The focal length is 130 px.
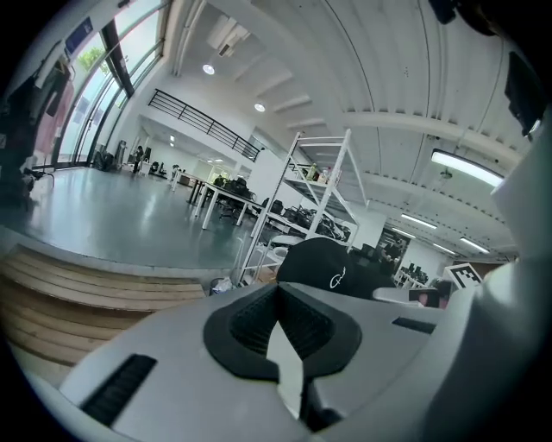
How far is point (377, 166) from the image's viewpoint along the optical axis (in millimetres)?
2364

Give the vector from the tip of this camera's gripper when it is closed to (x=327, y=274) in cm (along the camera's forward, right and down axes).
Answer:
(10.0, 8.3, 4.7)

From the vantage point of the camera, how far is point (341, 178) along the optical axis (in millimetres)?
1622

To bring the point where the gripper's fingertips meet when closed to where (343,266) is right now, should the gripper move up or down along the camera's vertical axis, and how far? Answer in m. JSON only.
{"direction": "down", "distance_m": 0.038}

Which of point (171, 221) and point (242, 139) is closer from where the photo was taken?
point (171, 221)

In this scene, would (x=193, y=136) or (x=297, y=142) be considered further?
(x=193, y=136)

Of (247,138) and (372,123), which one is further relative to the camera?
(247,138)

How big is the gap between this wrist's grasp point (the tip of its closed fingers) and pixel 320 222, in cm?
115.9

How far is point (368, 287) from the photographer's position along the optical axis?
183 mm

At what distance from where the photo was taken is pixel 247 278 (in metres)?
1.483

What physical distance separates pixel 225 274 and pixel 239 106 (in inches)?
305.31

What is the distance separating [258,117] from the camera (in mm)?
6280

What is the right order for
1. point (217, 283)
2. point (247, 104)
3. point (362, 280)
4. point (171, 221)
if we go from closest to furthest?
point (362, 280) < point (217, 283) < point (171, 221) < point (247, 104)

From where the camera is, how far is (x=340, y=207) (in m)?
1.511

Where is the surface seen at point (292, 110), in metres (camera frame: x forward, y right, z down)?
(5.770, 0.907, -5.805)

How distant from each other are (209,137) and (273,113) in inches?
164.71

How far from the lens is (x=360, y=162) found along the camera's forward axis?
257.8 centimetres

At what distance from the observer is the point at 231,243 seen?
6.328ft

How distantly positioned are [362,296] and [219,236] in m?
2.147

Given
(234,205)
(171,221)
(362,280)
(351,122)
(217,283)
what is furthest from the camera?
(234,205)

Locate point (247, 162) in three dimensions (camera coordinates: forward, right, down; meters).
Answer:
(6.906, -1.618, -3.125)

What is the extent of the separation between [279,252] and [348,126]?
2.256 metres

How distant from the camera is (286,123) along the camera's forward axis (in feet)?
23.058

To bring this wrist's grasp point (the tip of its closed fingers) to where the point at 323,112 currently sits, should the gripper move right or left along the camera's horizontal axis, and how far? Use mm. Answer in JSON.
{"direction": "right", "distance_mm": 665}

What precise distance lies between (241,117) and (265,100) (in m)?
1.696

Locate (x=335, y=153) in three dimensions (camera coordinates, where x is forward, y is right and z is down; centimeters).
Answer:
(114.8, 59.6, -64.6)

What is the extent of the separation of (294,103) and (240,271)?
752.9 cm
